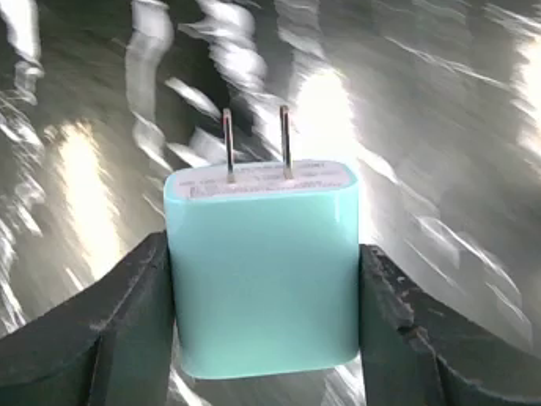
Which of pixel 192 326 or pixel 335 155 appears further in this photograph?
pixel 335 155

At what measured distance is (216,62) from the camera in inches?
8.24

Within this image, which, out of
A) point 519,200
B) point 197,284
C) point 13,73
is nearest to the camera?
point 197,284

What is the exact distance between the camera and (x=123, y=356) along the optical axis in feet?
0.284

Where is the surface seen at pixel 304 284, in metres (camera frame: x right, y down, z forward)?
(0.007, 0.017, 0.130)

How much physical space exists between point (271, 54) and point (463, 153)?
0.263ft

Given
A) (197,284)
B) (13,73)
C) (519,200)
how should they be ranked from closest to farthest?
(197,284) < (13,73) < (519,200)

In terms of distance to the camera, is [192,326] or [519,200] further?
[519,200]

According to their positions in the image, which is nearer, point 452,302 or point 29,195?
point 29,195

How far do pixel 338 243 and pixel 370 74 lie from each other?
4.11 inches

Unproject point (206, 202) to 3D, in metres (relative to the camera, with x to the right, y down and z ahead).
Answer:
(-0.013, 0.000, 0.124)

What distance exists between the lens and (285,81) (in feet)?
0.700

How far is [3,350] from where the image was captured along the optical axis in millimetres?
82

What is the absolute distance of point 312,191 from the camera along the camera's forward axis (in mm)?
126

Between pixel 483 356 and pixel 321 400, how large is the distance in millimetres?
174

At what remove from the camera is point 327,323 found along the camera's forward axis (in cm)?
13.3

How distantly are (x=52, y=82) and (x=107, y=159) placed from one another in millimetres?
32

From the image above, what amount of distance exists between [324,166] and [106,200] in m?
0.107

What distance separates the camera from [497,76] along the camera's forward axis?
0.220 meters

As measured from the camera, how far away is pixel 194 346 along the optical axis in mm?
132

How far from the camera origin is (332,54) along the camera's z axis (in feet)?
0.697

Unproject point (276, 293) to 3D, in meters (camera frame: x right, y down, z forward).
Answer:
(0.001, 0.019, 0.130)

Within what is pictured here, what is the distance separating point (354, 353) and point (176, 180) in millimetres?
55
